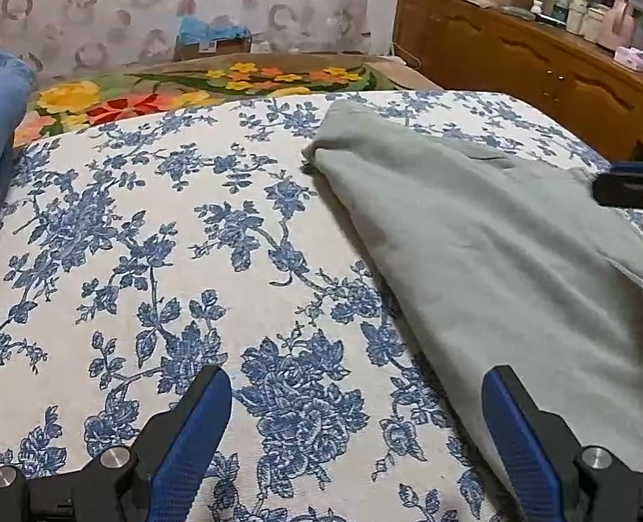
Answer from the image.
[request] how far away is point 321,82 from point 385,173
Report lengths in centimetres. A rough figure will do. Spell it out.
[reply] one hundred three centimetres
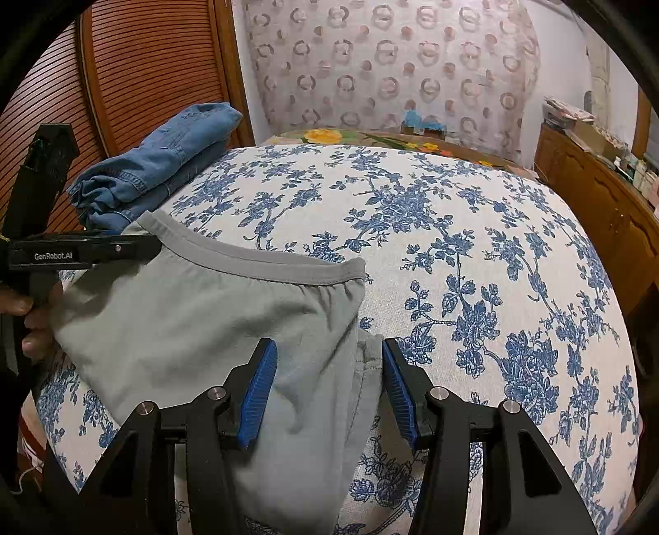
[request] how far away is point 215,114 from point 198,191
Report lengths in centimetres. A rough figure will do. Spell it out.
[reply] sixteen centimetres
